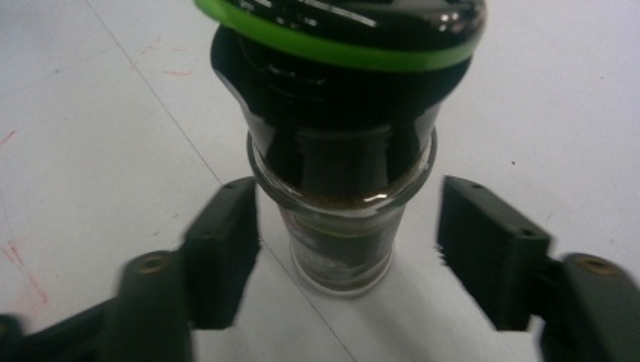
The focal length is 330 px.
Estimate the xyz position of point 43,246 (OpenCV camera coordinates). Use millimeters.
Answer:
(-127, 30, 149)

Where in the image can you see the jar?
[343,187]

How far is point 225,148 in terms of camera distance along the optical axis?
0.565 ft

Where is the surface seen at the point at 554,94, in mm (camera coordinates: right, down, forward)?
(128, -47, 178)

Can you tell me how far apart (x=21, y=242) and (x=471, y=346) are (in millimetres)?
198

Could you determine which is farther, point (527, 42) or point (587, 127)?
point (527, 42)

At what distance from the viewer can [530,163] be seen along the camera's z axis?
15.6 cm

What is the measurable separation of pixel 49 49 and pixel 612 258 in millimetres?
345

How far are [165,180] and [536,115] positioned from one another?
195 mm

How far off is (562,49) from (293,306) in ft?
0.700

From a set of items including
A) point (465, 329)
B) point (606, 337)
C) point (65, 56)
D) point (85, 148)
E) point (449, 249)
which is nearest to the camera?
point (606, 337)

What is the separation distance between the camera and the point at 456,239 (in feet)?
0.282

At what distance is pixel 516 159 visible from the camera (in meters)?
0.158

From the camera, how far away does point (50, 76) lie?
213mm

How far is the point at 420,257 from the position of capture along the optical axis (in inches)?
5.36

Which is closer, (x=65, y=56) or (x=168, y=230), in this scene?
(x=168, y=230)

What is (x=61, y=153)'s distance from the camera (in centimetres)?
17.8

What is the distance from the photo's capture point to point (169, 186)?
6.40 inches
